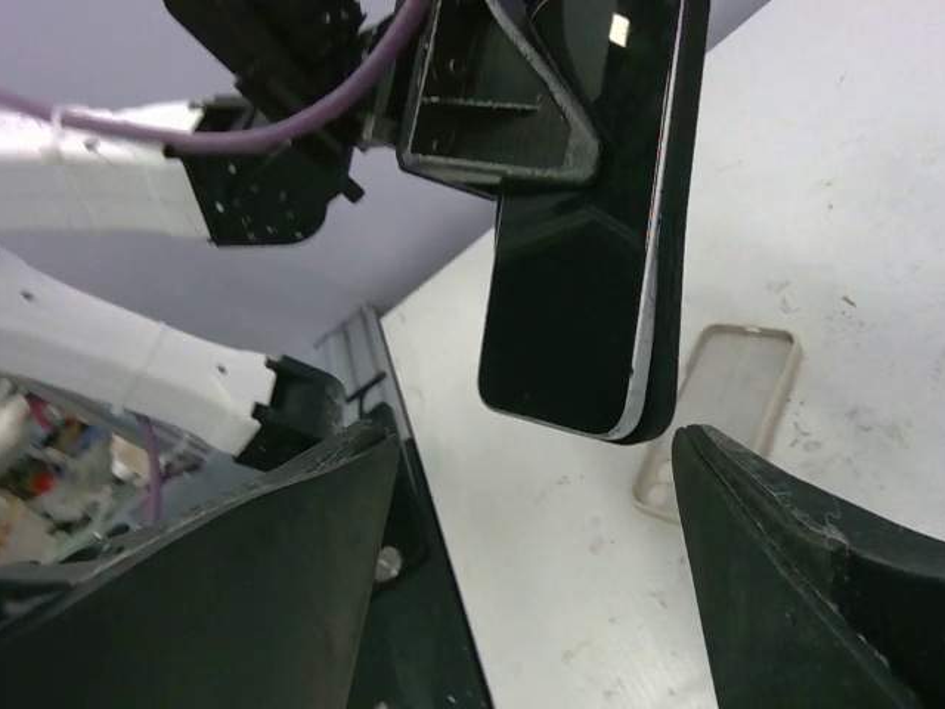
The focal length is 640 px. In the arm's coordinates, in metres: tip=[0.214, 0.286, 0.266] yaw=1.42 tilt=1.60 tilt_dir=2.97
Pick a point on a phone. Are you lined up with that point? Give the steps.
Phone: pixel (572, 281)
Spot straight below the gripper: (814, 691)
Error right in the image ≈ 0.004 m
Error up in the image ≈ 0.064 m
Image right, in the arm's axes = (cos(yaw), sin(yaw)) = (cos(1.42), sin(1.42)) = (0.150, 0.989)
Image up, in the arm's axes = (-sin(yaw), cos(yaw)) = (-0.989, 0.150)
Move = error right * image right + error up * image up = 0.004 * (0.150, 0.989) + 0.064 * (-0.989, 0.150) = (-0.063, 0.014) m
Target = tip + move = (0.214, 0.286) + (-0.063, 0.014) = (0.151, 0.300) m
Distance to move = sqrt((-0.063)^2 + 0.014^2) = 0.065 m
Lined up (within 0.02 m)? 0.065 >= 0.02, so no
